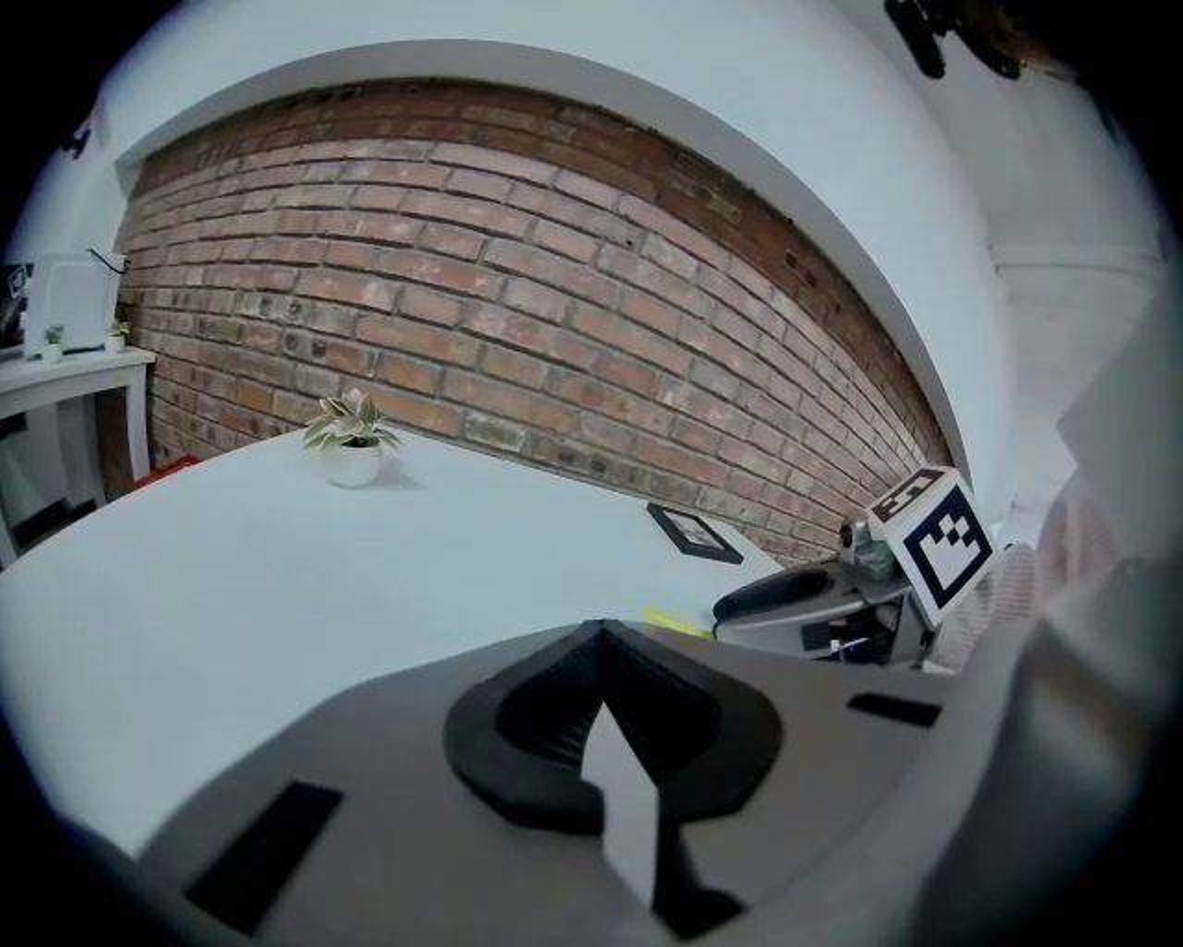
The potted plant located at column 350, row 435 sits 0.188 m from the camera.
